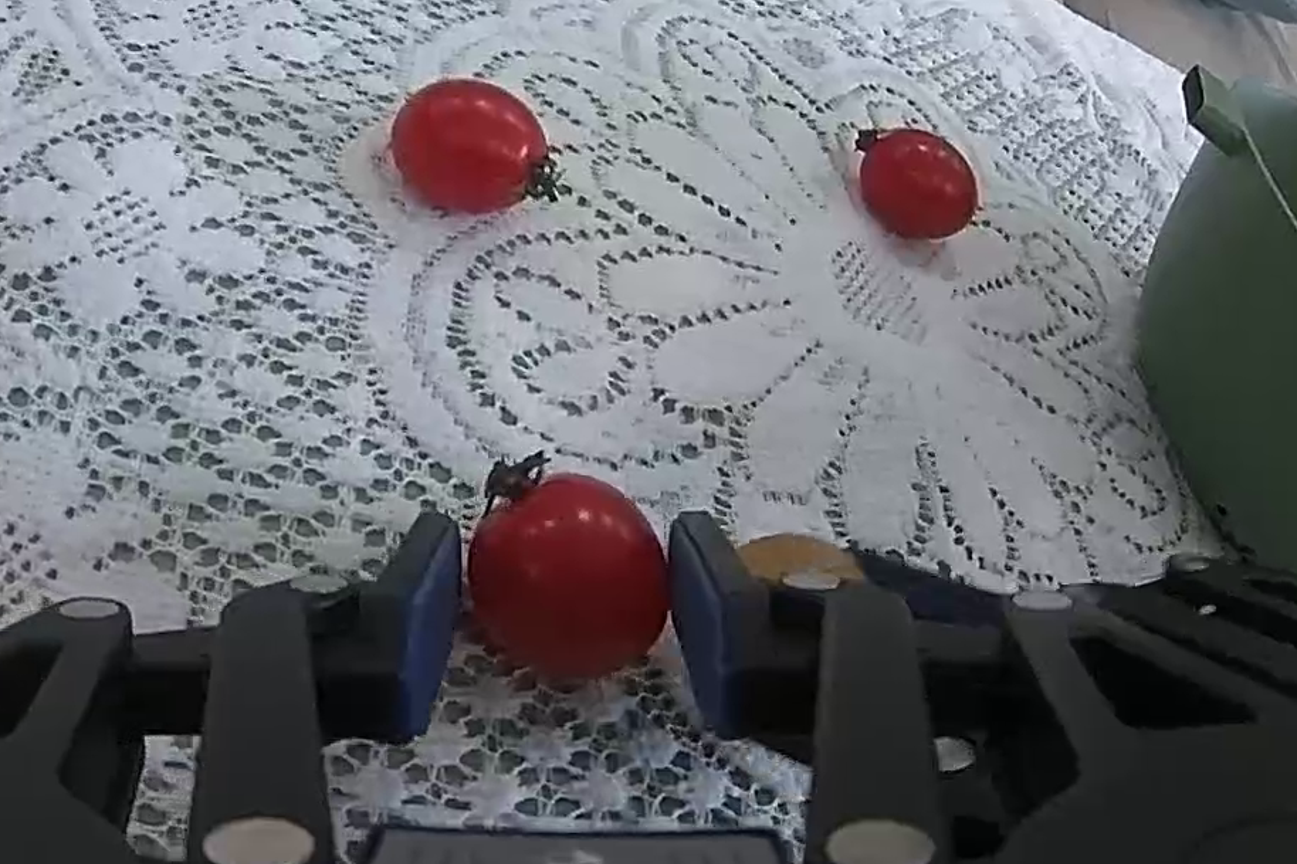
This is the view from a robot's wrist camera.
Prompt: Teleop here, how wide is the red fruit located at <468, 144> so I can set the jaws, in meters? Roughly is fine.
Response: 0.03 m

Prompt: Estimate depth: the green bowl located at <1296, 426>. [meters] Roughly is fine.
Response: 0.22 m

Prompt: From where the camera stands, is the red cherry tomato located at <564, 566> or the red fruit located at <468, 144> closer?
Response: the red cherry tomato

